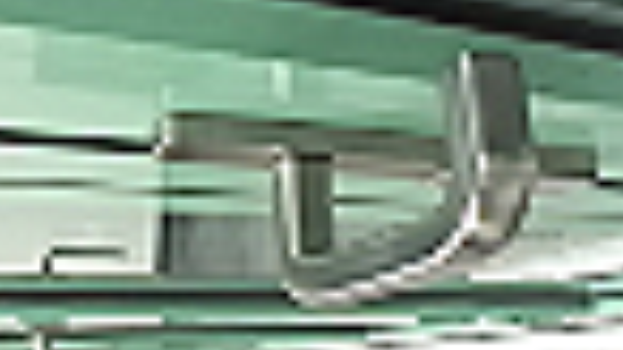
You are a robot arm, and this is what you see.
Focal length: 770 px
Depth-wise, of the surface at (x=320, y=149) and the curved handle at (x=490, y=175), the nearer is the curved handle at (x=490, y=175).
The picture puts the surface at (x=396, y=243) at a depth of 24cm.
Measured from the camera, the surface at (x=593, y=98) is 27cm away.
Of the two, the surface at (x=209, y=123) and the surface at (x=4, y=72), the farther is the surface at (x=209, y=123).
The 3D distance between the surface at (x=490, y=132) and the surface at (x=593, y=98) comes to 8cm.
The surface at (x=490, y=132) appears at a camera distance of 21cm.
